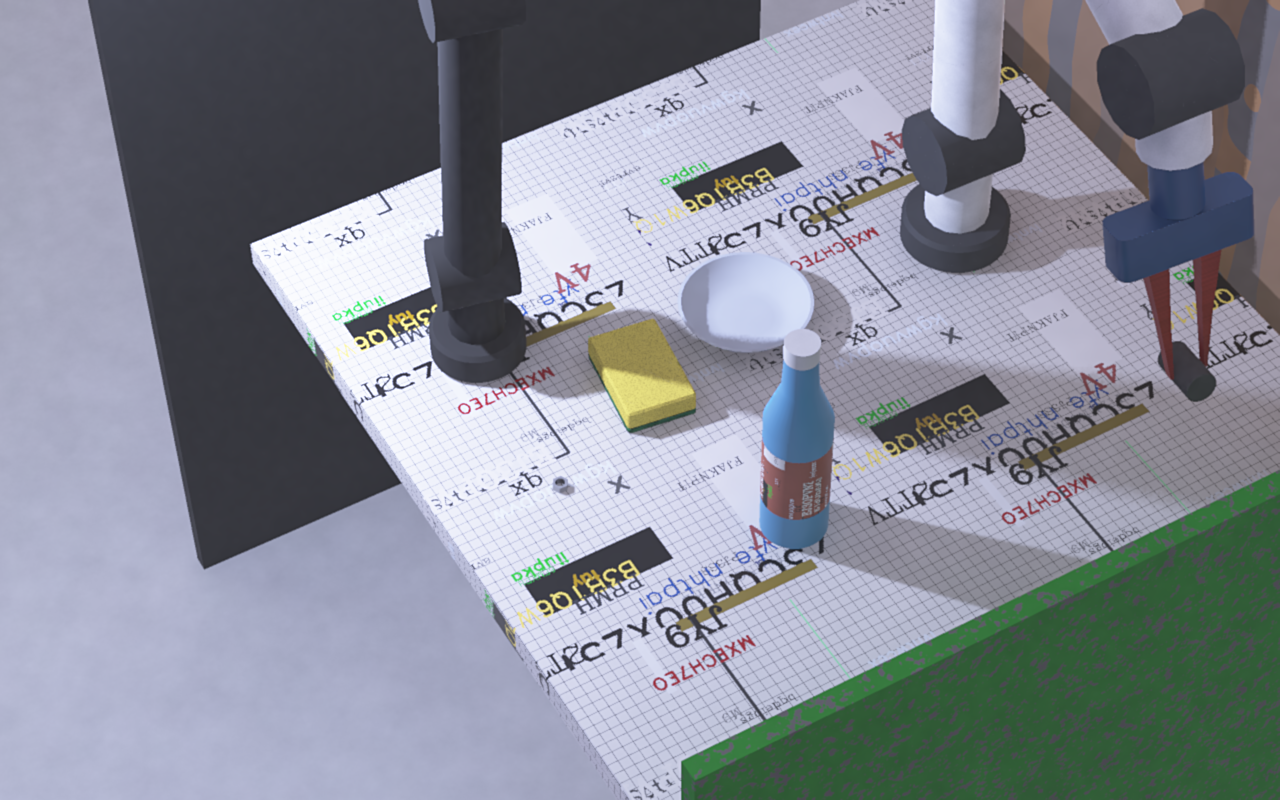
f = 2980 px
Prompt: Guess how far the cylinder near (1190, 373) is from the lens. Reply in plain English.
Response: Somewhere near 8.1 ft.

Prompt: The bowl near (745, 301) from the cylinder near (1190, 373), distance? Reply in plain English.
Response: ~1.5 ft

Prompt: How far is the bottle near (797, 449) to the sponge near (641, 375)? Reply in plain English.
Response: Best guess: 0.8 ft.

